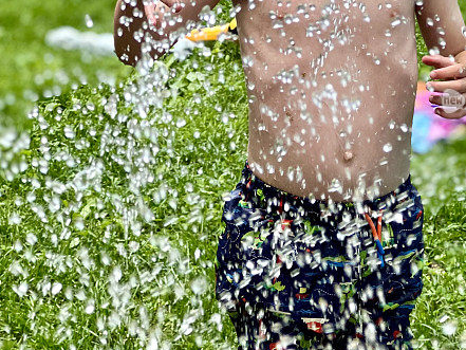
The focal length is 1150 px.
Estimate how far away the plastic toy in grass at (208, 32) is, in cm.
269.5
